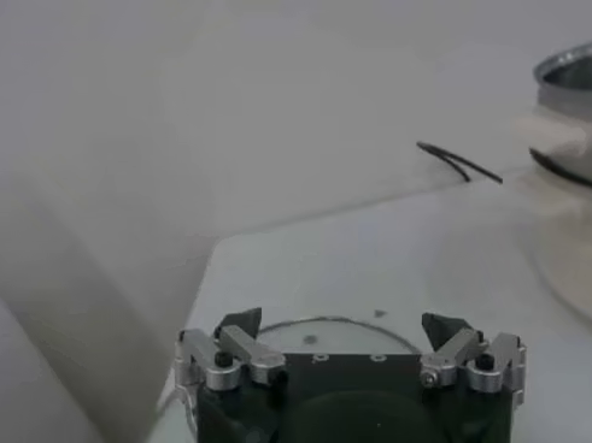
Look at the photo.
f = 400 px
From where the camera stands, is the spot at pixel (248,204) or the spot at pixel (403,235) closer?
The spot at pixel (403,235)

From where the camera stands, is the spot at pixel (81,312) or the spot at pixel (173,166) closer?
The spot at pixel (173,166)

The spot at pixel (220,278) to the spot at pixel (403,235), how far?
271 mm

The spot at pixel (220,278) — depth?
581 mm

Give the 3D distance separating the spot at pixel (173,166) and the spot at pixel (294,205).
203 mm

